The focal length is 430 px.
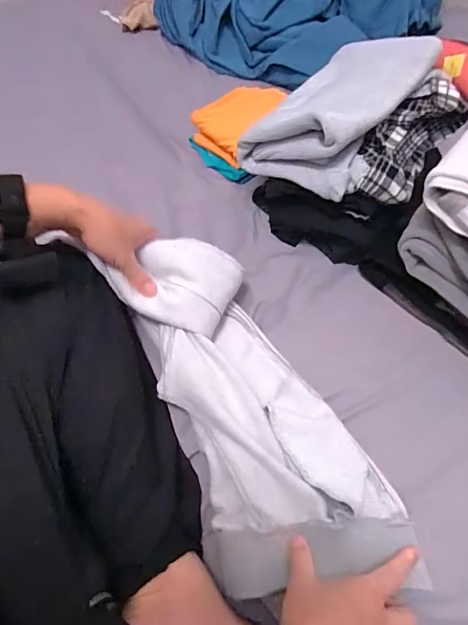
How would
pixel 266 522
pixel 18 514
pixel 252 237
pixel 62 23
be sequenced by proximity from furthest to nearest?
pixel 62 23, pixel 252 237, pixel 266 522, pixel 18 514

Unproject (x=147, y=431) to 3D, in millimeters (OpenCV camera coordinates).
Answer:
(-94, 130, 470)

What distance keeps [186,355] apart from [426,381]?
0.300 meters

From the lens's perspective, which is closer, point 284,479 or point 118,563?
point 118,563

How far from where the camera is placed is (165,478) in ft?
1.512

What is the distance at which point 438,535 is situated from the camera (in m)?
0.442

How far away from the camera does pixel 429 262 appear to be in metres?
0.528

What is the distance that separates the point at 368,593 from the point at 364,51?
68.4 cm

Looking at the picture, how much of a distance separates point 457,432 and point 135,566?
0.378 m

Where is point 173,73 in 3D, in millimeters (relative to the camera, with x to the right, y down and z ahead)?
(-137, -537, 968)

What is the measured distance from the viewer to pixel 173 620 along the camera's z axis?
378 mm

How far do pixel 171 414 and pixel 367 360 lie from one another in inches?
10.08

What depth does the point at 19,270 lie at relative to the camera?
1.394 feet

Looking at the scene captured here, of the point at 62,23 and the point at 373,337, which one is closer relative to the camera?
the point at 373,337

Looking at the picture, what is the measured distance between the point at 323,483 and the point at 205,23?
36.60 inches

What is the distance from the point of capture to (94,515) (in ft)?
1.317

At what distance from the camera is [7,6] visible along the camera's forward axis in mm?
1024

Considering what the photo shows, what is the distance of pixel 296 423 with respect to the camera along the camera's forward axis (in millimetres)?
451

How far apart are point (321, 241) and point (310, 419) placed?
27.6 centimetres

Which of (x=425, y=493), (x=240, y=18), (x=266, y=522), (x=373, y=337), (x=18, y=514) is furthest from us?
(x=240, y=18)

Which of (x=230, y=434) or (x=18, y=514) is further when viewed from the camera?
(x=230, y=434)

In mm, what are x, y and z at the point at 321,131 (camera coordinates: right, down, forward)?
(105, -217, 518)

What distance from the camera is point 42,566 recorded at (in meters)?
0.361
